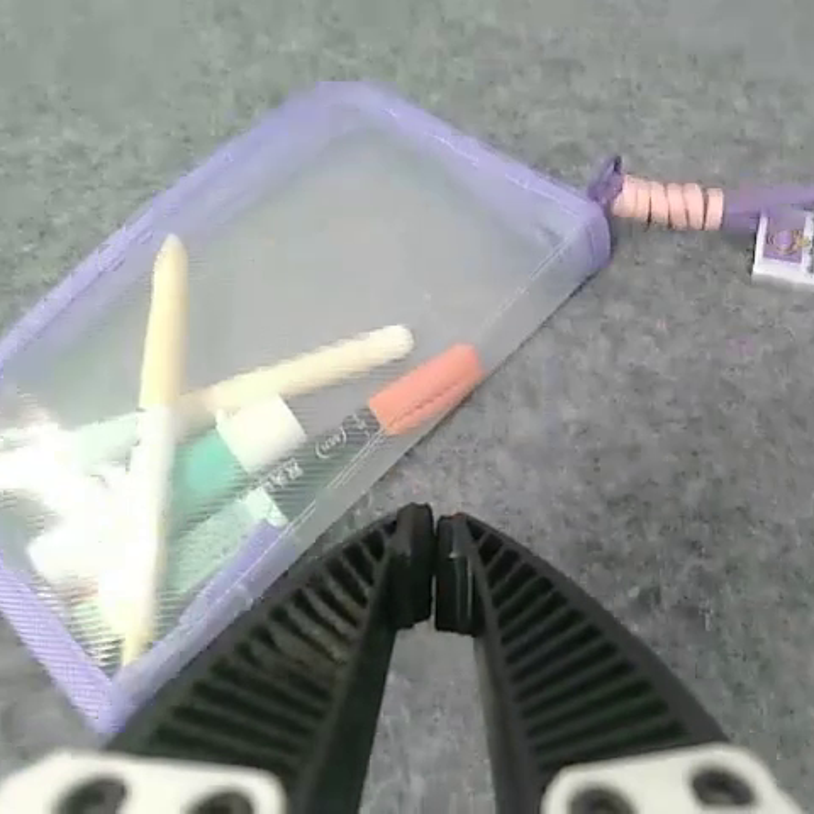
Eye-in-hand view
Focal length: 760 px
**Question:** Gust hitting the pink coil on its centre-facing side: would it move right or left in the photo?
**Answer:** right

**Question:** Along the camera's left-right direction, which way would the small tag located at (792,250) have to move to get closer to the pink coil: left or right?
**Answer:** left

